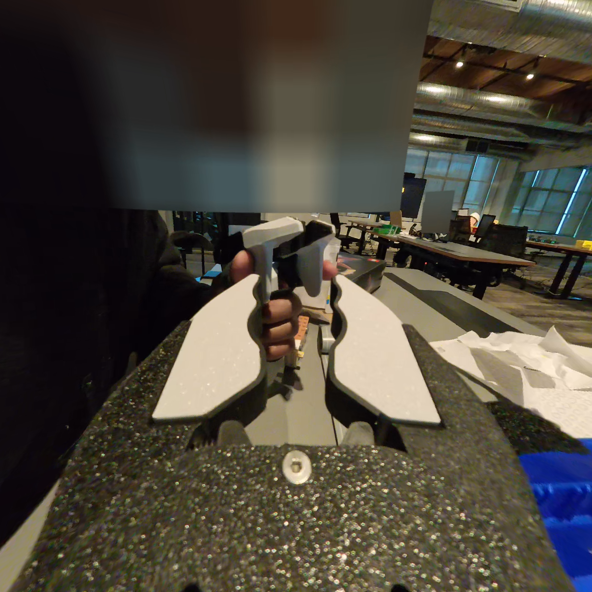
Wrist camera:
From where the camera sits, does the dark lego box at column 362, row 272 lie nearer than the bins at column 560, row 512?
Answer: no
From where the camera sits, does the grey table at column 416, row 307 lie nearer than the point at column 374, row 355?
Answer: no
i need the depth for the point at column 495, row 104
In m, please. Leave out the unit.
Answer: 4.313
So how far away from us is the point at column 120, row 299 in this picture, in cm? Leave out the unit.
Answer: 25.9
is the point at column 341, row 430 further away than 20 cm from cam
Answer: yes
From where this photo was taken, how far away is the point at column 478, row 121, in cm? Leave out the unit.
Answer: 497.3
